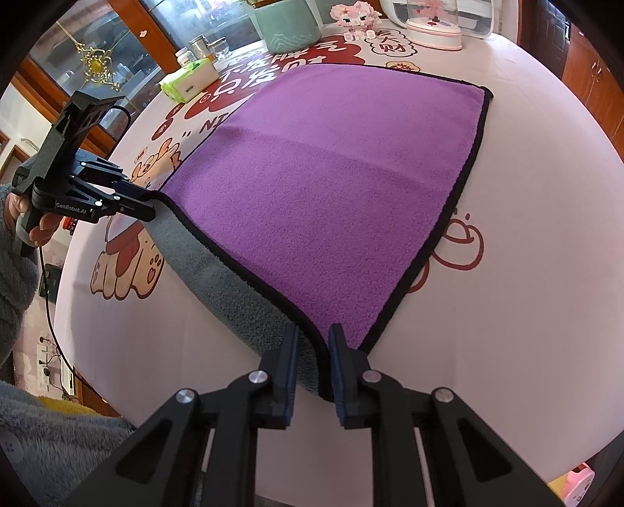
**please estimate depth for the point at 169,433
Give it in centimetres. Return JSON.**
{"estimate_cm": 5.0}

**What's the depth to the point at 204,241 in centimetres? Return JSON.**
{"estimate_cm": 18.4}

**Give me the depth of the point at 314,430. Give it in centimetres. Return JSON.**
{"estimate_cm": 12.4}

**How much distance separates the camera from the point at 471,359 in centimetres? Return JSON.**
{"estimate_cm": 11.3}

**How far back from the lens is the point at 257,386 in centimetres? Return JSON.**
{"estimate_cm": 7.0}

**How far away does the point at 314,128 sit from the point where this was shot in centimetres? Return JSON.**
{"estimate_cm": 20.2}

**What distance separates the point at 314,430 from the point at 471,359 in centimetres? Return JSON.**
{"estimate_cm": 10.6}

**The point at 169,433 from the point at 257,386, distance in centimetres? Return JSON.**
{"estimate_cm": 3.5}

